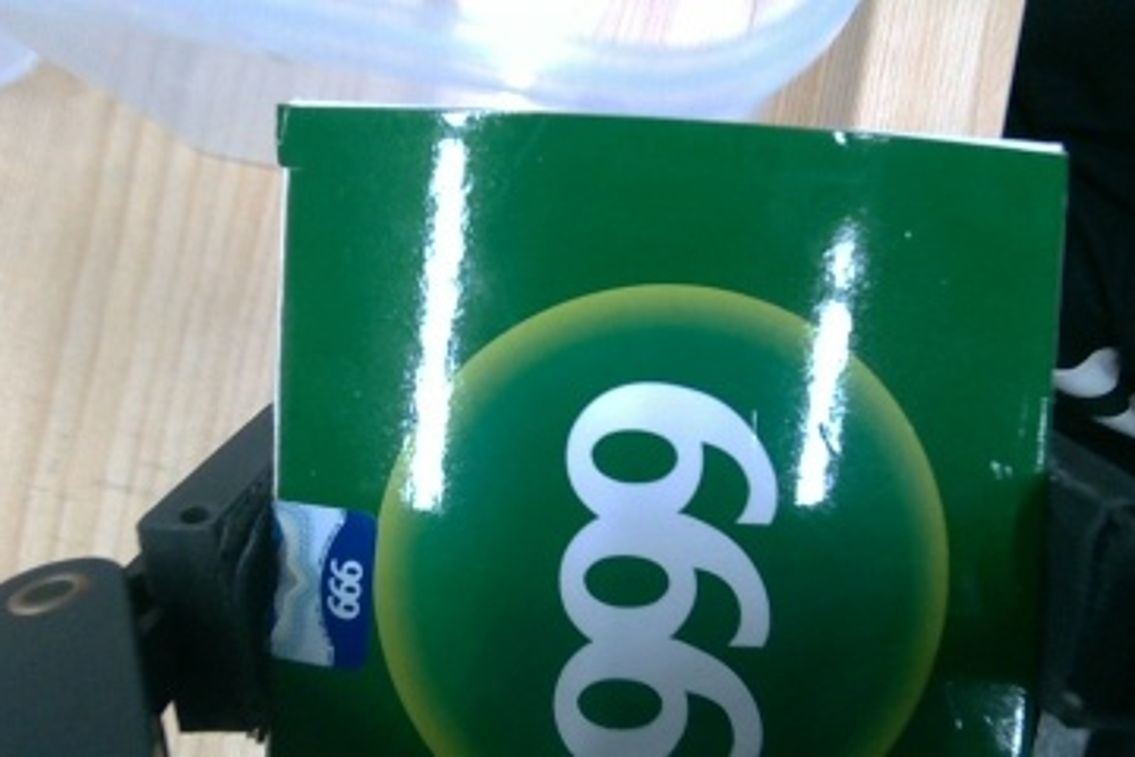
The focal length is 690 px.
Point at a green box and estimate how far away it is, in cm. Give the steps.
Position in the image: (669, 339)
Edge pixels: (279, 431), (1045, 444)
Span in the image = √((1045 − 279)² + (444 − 431)²) = 766 px
True span ≈ 7.9 cm
Depth = focal length × true span ÷ span in the image = 690 × 7.9 ÷ 766 = 7.1 cm
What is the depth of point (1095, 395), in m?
0.27
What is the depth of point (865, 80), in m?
0.20
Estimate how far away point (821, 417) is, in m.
0.07
